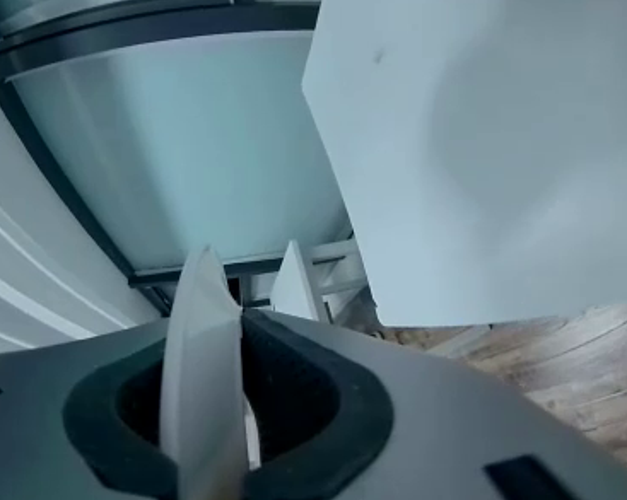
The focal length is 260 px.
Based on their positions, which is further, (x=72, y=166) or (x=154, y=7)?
(x=72, y=166)

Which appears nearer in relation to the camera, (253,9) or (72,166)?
(253,9)

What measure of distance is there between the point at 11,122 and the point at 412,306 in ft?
4.191

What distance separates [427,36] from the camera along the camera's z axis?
235mm

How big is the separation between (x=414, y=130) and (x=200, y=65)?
0.725m

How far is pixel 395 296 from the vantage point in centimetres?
44.0

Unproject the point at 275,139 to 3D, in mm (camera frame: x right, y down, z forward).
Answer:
(-145, -471, 1031)

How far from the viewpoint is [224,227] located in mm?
1484

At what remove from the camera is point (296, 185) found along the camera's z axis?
4.430ft

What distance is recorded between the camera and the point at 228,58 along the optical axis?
652 millimetres

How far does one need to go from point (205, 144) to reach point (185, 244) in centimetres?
82.0

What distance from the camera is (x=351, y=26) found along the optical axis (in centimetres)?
34.5

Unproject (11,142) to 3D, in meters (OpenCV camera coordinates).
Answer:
(-1.039, -0.324, 0.447)

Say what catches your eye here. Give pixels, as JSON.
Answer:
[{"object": "table", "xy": [539, 67]}]

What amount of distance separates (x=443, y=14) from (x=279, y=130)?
88.3 centimetres

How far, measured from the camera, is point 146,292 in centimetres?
185.0

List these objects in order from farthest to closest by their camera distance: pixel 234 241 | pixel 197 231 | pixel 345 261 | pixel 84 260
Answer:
pixel 345 261 → pixel 234 241 → pixel 197 231 → pixel 84 260

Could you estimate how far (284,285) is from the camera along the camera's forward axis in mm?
1219
